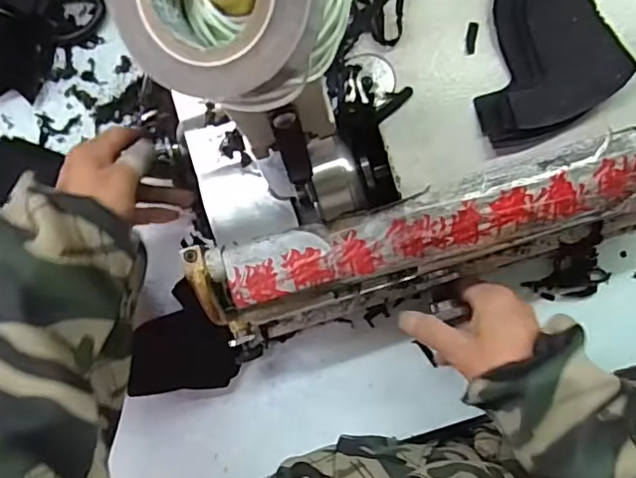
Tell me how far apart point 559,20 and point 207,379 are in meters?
0.372

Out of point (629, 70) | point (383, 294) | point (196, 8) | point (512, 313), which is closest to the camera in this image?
point (196, 8)

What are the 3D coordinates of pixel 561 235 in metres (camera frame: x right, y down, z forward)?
(0.205, -0.002, 0.474)

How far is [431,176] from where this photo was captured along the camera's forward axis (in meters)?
0.358

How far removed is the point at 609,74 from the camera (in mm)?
341

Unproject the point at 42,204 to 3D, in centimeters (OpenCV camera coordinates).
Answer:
(-16.7, -2.0, 35.5)

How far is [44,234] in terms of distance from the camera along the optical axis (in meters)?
0.345

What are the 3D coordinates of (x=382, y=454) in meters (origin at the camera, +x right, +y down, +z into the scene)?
(0.049, 0.162, 0.415)

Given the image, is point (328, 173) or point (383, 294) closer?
point (328, 173)

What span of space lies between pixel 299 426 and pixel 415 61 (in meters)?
0.311

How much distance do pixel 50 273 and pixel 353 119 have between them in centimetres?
20.3

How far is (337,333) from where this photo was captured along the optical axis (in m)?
0.498

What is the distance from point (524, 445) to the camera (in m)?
0.345

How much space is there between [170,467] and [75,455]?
0.601ft

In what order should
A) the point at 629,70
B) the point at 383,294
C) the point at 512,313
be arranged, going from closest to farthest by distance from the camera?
the point at 629,70, the point at 512,313, the point at 383,294

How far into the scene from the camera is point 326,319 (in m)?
0.487

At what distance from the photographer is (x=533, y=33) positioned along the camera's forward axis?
1.142 feet

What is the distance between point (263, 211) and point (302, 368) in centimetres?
18.5

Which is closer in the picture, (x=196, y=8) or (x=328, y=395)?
(x=196, y=8)

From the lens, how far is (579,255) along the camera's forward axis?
1.597 ft

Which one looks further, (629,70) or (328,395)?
(328,395)

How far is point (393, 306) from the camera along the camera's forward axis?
496mm

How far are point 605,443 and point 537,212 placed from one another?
14.3 centimetres
